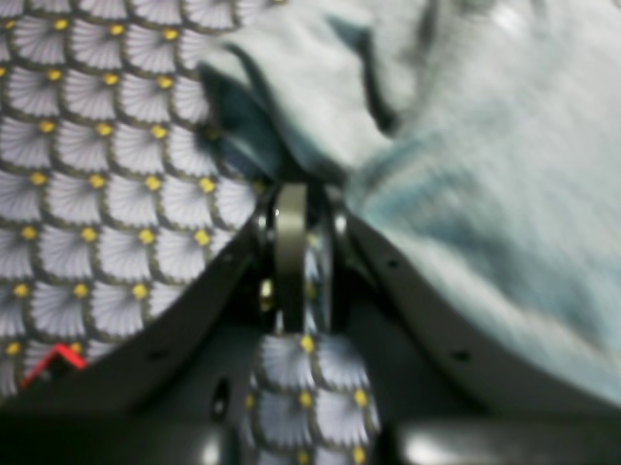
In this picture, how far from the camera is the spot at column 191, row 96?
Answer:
It's 18.5 cm away.
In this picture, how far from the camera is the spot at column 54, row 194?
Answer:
It's 17.7 cm away.
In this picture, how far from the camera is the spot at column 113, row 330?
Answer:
It's 17.3 cm away.
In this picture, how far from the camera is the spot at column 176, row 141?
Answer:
It's 18.3 cm away.
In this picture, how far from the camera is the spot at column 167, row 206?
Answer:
It's 18.0 cm away.
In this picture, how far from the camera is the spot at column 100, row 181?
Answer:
It's 17.9 cm away.
